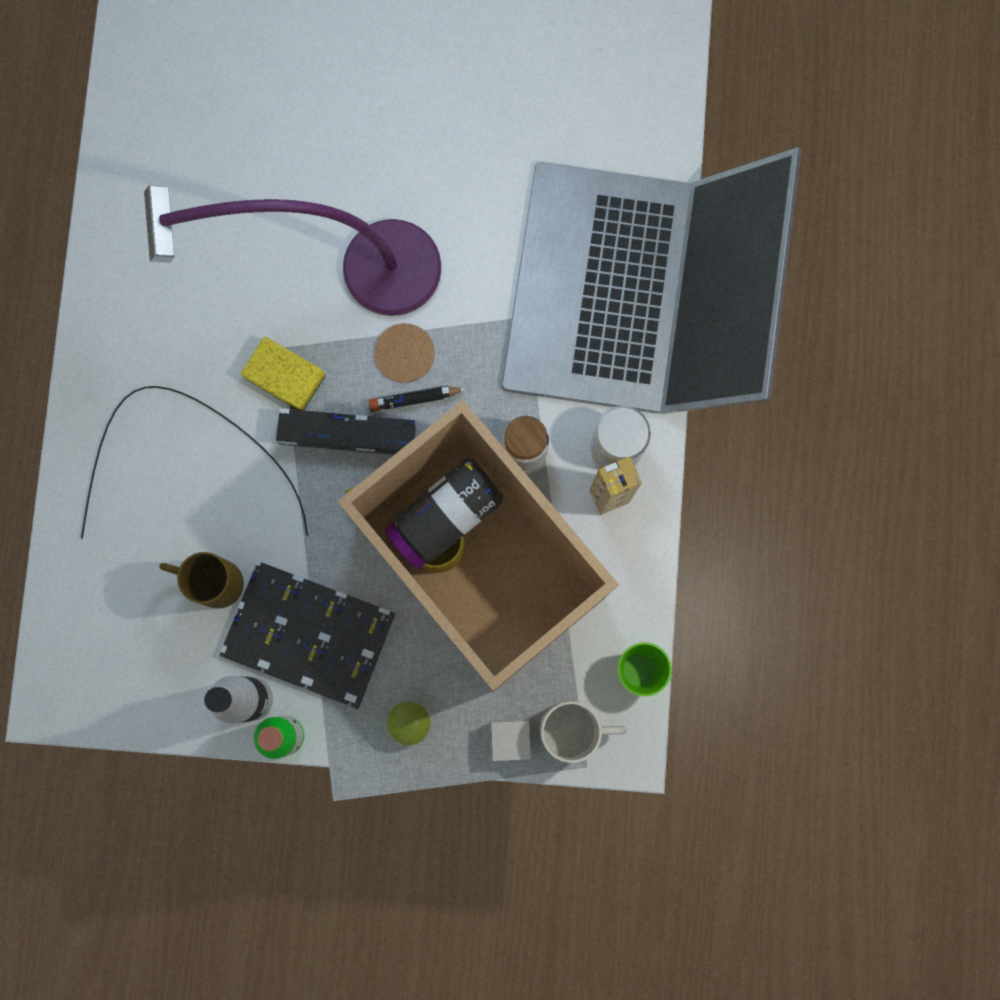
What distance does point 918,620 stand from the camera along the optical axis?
255.7 centimetres

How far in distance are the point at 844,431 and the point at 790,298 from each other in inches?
10.76

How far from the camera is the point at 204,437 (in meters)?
1.95

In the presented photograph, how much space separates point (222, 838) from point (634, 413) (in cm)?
119.4

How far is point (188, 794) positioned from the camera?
2.52 metres

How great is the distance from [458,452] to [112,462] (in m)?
0.48

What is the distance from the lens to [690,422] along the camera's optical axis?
260.9 cm

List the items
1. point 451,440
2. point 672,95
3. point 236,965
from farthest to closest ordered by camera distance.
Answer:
point 236,965 → point 672,95 → point 451,440

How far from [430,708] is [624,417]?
0.47 m

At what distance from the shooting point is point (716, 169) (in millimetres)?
2678

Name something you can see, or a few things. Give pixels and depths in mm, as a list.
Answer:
- coaster (404, 352): 1959 mm
- cup (644, 669): 1897 mm

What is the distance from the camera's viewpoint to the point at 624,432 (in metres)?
1.83

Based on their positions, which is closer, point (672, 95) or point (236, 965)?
point (672, 95)

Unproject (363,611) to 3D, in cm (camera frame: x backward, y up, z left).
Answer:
(-190.1, -15.2, 18.7)

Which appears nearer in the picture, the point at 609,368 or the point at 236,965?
the point at 609,368

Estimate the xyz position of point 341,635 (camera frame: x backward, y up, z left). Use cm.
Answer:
(-189.7, -18.5, 21.6)

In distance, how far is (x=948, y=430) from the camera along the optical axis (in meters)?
2.61

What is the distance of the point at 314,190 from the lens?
199.7 centimetres
